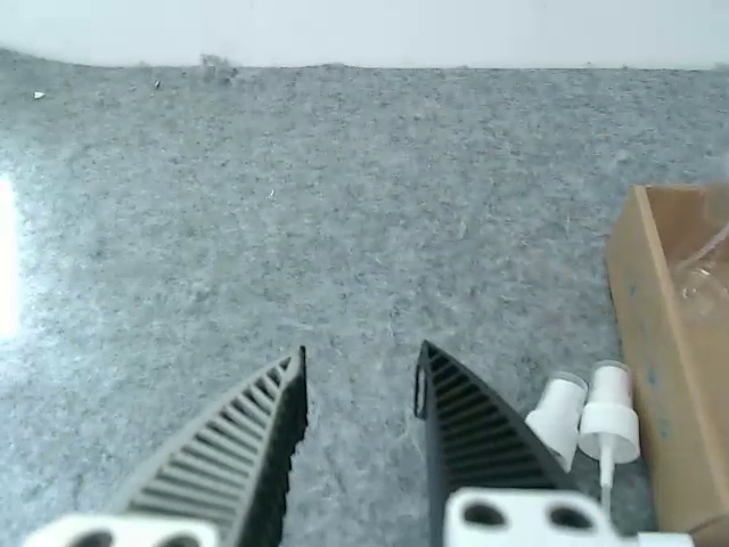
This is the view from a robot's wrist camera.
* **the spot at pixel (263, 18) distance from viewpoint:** 48.3 cm
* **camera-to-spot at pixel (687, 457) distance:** 19.3 cm
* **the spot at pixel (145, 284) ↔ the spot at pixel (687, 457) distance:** 29.3 cm
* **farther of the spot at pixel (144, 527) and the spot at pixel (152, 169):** the spot at pixel (152, 169)
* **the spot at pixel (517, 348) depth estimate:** 28.1 cm
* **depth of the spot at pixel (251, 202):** 36.2 cm
